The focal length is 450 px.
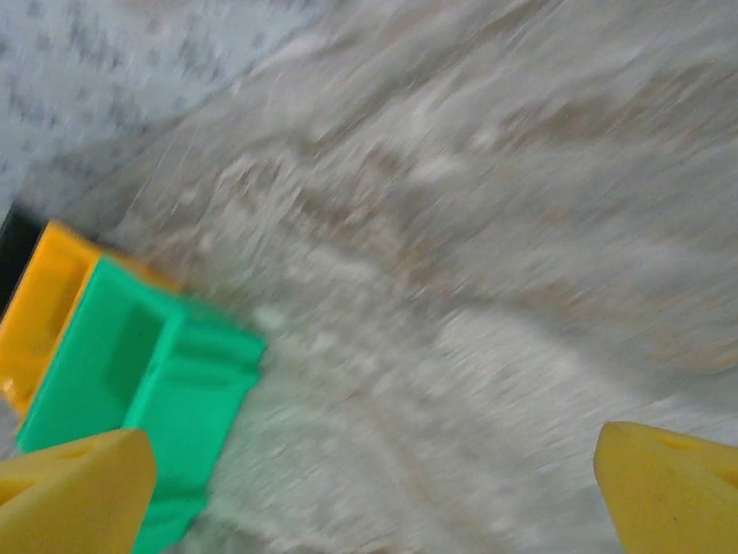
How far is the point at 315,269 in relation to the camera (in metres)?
0.31

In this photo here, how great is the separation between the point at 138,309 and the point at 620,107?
0.34 metres

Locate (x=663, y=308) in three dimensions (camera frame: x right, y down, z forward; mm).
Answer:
(123, 13, 188)

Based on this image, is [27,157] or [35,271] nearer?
[35,271]

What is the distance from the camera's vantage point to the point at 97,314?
317mm

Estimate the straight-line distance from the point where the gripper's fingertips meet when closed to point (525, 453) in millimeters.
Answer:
136

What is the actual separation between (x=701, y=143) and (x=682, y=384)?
10.6cm

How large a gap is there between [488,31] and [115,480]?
0.990 feet

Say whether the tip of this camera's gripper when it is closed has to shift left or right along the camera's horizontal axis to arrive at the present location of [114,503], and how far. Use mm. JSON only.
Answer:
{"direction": "left", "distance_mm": 48}

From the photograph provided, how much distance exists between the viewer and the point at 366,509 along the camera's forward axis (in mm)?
238

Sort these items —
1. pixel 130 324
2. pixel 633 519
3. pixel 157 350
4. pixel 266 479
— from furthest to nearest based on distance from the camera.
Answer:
1. pixel 130 324
2. pixel 266 479
3. pixel 157 350
4. pixel 633 519

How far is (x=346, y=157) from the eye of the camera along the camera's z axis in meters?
0.32

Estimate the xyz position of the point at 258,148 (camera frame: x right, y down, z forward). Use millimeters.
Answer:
(-95, -110, 382)

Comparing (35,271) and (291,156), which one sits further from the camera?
(35,271)

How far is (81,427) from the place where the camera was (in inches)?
13.08

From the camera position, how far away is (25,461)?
3.00 inches

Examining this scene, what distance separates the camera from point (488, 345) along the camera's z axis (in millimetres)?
226

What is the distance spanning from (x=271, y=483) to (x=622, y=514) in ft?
0.77

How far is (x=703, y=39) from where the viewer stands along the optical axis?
0.685 ft

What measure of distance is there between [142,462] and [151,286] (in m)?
0.21

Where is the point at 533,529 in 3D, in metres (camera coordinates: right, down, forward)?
(0.070, 0.108, 0.192)

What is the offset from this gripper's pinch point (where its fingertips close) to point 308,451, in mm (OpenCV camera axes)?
(-38, 69, 175)

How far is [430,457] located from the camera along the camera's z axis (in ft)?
0.74

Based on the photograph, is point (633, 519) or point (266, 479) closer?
point (633, 519)

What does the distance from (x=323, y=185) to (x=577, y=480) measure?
0.24 metres

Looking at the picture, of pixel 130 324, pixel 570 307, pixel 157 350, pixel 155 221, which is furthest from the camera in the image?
pixel 155 221

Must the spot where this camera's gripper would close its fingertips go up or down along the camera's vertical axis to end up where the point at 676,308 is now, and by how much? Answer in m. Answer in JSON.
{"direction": "up", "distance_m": 0.022}
